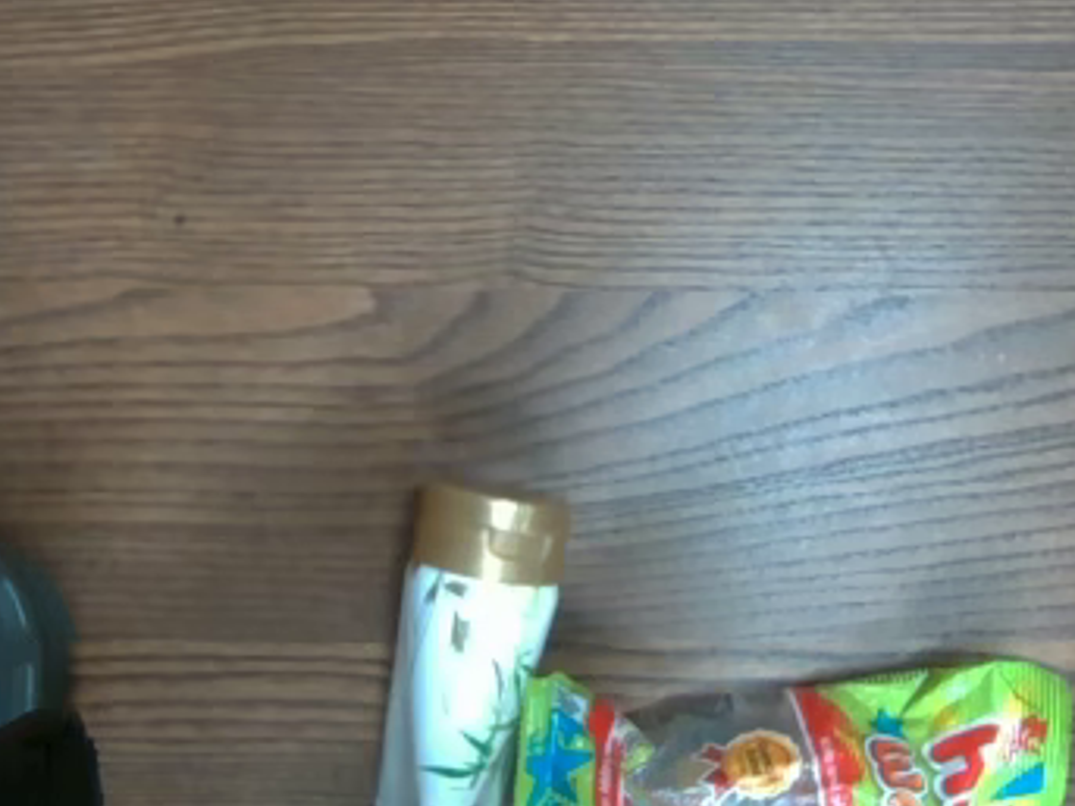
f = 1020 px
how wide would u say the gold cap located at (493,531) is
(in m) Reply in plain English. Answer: Maybe 0.027 metres.
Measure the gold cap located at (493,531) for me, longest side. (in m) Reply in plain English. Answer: It measures roughly 0.046 metres.
